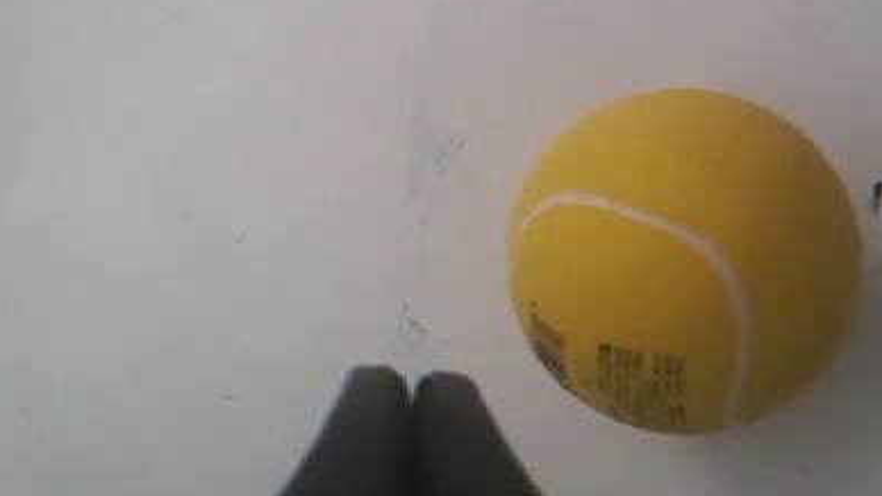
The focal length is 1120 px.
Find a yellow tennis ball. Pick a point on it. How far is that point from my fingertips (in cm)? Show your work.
Where the fingertips would meet: pixel (405, 458), depth ~ 12.0 cm
Yellow tennis ball: pixel (689, 253), depth ~ 16.9 cm
Forward = object depth - fingertip depth = 16.9 - 12.0 = 4.9 cm
Right of the fingertips ~ 4.3 cm
Down from the fingertips ~ -1.8 cm
Total distance = sqrt(forward**2 + right**2 + down**2) = sqrt(4.9**2 + 4.3**2 + (-1.8)**2) = 6.8 cm
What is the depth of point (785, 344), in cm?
17.3
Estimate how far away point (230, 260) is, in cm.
25.4
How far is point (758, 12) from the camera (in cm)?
22.8
